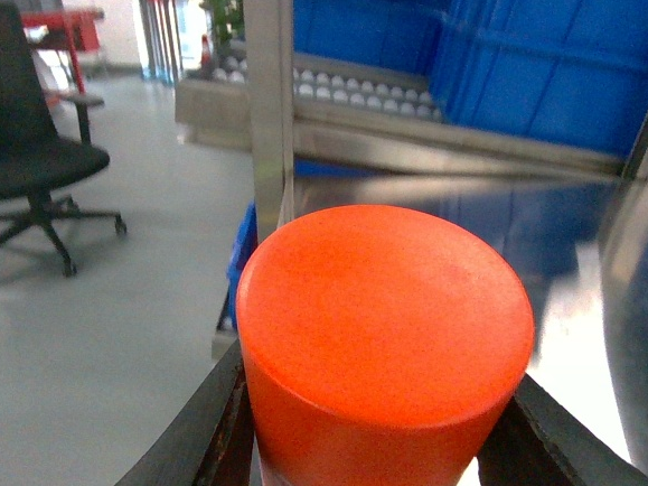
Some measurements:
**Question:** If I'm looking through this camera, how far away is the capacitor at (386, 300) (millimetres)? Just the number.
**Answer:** 67

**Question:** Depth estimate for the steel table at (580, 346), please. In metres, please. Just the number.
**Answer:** 0.392

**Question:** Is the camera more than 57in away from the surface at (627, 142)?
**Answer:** No

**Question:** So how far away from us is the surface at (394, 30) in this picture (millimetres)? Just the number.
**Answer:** 1133

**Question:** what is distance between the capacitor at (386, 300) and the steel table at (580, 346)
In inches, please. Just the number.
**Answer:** 15.7

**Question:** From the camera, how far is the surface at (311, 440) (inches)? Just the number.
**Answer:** 2.5

